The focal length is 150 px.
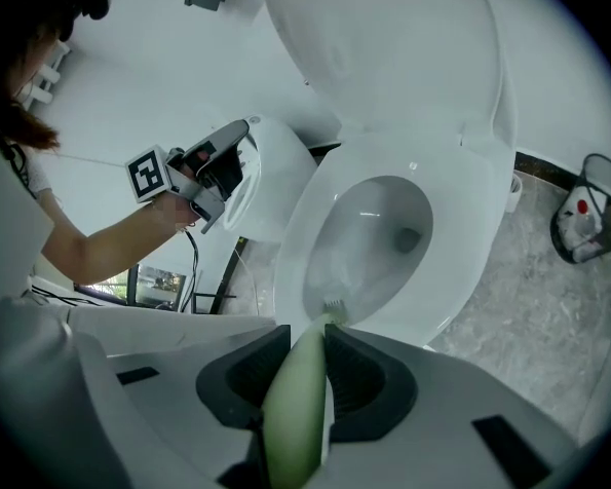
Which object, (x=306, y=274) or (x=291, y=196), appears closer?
(x=306, y=274)

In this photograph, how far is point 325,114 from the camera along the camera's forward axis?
0.688 meters

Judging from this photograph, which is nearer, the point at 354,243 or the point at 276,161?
the point at 354,243

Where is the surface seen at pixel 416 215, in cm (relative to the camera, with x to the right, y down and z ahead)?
(27.9, -7.6, 34.0)

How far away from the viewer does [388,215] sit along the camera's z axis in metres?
0.377

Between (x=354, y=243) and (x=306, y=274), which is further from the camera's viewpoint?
(x=354, y=243)

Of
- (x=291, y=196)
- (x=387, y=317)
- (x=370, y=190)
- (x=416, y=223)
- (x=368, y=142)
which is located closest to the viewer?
(x=387, y=317)

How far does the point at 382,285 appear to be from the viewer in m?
0.396

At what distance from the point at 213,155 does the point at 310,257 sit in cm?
25.6

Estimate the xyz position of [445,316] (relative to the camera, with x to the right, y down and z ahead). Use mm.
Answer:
(170, 87, 139)

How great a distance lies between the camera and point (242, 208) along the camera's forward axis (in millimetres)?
694

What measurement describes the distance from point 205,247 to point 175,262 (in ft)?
1.129

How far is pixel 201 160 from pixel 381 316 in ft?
1.109

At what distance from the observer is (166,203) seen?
176 mm

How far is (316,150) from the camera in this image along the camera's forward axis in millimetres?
1035

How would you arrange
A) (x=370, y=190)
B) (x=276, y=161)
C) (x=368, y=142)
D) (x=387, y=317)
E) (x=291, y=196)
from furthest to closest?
(x=291, y=196)
(x=276, y=161)
(x=370, y=190)
(x=368, y=142)
(x=387, y=317)

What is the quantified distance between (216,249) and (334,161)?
1408mm

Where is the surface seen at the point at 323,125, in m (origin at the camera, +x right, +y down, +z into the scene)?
(0.105, -0.689, 0.777)

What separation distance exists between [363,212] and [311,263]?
0.178m

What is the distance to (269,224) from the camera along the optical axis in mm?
798

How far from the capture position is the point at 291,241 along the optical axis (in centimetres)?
34.0

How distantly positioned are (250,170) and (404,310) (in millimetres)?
939

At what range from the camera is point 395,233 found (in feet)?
1.409
